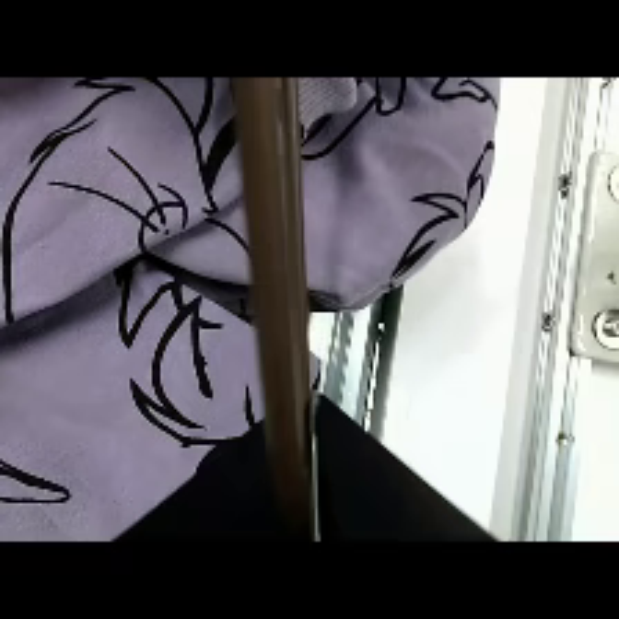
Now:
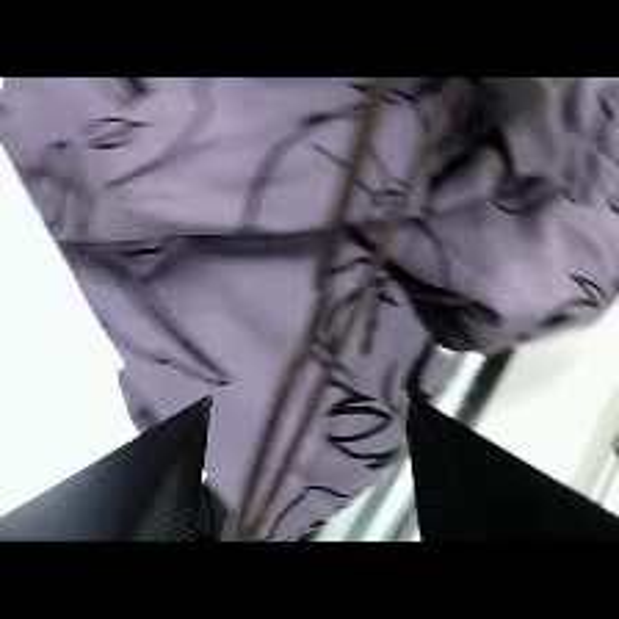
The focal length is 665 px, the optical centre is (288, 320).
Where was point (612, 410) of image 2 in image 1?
[532, 291]
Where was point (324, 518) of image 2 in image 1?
hidden
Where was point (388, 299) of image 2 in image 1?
[208, 324]
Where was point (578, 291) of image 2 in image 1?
[427, 212]
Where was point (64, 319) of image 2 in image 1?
out of view
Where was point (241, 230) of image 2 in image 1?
[7, 321]
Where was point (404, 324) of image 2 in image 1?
[242, 343]
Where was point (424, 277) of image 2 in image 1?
[238, 282]
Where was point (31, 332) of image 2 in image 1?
out of view
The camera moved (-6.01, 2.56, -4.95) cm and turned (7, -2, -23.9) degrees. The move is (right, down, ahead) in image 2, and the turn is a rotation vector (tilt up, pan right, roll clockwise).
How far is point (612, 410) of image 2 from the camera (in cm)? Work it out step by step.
In image 1: (532, 291)
Lens distortion: small
Corrected for the turn = (532, 291) rotated by (-7, 2, 23.9) degrees = (535, 479)
Disparity in x = 535 - 612 = -77 px
Pixels from centre = 535 - 288 = 247 px
Depth = (focal length × move right - pixels from centre × move ahead) / disparity = (665 × (-6.01) - 247 × (-4.95)) / (-77) = (-3996.65 - (-1222.65)) / (-77) = -2774 / (-77) = 36.0 cm
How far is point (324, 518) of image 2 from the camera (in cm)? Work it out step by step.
In image 1: hidden, so can't triangulate
Depth by eye ≈ 28.6 cm
